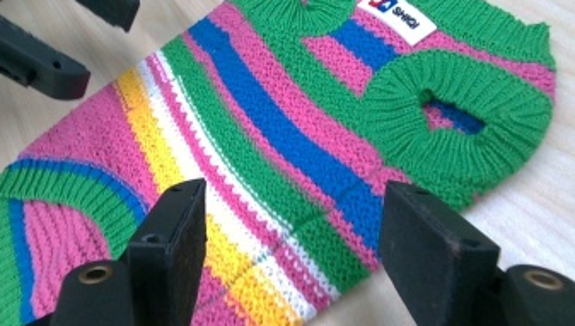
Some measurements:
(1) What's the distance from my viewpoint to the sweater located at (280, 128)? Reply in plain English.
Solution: The distance between the lens and the sweater located at (280, 128) is 16.8 centimetres.
